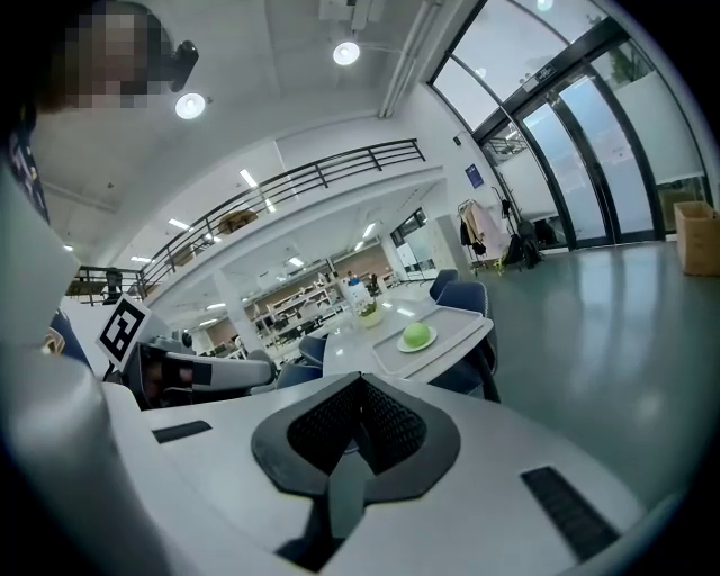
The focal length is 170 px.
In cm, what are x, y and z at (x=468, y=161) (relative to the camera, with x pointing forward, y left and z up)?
(266.7, -221.8, 275.6)

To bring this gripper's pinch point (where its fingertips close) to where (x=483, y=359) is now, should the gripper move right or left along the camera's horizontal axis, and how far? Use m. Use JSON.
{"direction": "right", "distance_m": 0.474}

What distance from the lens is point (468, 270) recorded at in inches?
160.43

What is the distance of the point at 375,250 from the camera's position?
23.512 feet

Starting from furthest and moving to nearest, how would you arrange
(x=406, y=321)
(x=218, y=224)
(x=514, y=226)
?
1. (x=218, y=224)
2. (x=514, y=226)
3. (x=406, y=321)

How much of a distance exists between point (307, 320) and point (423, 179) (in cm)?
401.1

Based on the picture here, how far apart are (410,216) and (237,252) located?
5526 millimetres

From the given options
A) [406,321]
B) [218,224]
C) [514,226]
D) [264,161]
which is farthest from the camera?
[264,161]

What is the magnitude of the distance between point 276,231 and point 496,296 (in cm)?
390.3

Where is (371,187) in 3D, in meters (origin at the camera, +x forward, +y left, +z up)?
(3.167, -0.205, 2.192)

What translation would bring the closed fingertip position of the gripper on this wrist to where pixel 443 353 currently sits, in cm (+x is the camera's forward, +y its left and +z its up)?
(37.5, -26.0, -13.2)

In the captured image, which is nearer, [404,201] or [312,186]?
[312,186]

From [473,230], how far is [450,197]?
1.348 metres

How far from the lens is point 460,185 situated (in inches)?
125.28

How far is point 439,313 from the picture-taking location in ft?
2.455

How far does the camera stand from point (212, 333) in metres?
5.739

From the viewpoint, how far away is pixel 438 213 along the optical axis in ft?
14.242

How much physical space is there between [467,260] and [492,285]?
168.3 cm

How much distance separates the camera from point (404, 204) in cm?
526.6

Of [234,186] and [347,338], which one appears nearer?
[347,338]

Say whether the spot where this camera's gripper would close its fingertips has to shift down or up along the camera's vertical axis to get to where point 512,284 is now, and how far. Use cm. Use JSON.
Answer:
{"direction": "up", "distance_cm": 21.3}

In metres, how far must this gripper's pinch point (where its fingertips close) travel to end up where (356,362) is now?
0.644

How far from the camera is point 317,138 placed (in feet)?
10.448

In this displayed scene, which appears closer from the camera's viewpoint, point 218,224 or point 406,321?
point 406,321

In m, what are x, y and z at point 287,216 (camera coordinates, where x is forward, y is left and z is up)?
(2.854, 1.378, 1.433)

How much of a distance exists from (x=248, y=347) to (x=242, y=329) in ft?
1.227

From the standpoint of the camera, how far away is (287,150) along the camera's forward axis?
121.84 inches
